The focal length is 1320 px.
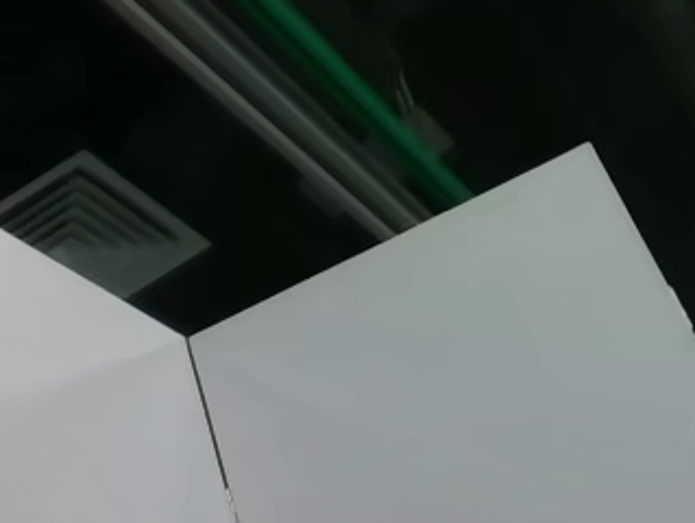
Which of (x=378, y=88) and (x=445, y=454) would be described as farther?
(x=378, y=88)

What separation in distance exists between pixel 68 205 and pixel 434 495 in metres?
2.165

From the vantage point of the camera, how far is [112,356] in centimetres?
105.1

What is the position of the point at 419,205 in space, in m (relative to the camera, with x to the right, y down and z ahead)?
(0.180, -0.140, 3.315)

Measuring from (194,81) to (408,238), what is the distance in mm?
1556

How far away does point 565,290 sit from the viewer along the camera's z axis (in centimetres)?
107.5

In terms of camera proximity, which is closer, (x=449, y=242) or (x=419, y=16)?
(x=449, y=242)

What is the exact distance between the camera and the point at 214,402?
3.753 ft

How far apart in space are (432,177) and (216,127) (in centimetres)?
53.6

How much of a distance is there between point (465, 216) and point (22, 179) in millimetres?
1996

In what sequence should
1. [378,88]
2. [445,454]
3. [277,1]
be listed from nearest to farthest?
[445,454]
[277,1]
[378,88]

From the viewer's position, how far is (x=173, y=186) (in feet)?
10.234

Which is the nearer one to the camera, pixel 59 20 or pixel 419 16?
pixel 59 20

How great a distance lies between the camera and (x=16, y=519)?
836 mm

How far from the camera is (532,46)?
3.651 m

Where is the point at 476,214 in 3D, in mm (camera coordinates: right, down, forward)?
(111, -40, 1137)

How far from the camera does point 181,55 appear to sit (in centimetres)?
256.4

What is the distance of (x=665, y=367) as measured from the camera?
1.016 metres

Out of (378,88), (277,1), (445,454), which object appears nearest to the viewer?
(445,454)

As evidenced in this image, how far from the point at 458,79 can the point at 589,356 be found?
8.796 feet

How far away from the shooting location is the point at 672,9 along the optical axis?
339.8 cm

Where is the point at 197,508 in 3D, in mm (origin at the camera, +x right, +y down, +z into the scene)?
(-116, 192, 1041)

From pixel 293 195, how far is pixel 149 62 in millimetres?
604
